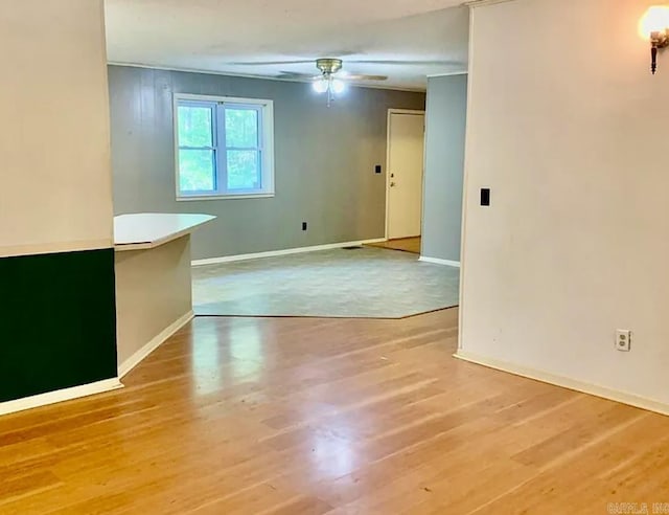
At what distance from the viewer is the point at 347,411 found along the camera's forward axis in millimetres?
3314

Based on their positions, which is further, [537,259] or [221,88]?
[221,88]

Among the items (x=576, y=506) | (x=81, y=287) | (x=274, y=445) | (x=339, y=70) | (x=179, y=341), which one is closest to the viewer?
(x=576, y=506)

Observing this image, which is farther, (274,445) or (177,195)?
(177,195)

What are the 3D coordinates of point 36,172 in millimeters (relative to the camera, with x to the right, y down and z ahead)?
(-1482, -423, 3217)

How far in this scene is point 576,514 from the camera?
234cm

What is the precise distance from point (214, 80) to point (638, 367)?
567cm

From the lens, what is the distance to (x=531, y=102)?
3.67m

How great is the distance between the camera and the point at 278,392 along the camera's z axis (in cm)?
360

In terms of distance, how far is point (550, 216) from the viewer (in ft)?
12.0

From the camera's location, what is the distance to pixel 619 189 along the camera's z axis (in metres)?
3.35

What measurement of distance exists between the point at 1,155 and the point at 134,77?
3.97m

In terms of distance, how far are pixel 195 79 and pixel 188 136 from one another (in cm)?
65

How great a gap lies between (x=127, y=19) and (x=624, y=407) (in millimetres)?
3973

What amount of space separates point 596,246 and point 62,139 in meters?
2.84

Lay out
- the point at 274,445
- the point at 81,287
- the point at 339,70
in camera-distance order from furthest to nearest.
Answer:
the point at 339,70 > the point at 81,287 > the point at 274,445

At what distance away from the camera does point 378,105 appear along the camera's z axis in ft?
30.2

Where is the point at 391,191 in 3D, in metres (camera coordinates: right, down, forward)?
(0.84, -0.98, 9.60)

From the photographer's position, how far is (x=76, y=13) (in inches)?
128

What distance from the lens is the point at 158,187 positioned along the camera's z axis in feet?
23.4

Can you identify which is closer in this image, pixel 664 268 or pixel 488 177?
pixel 664 268

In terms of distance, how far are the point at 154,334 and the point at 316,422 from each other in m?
1.70

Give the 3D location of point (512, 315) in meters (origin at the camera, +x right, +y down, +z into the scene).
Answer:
(1.07, 0.35, 3.89)
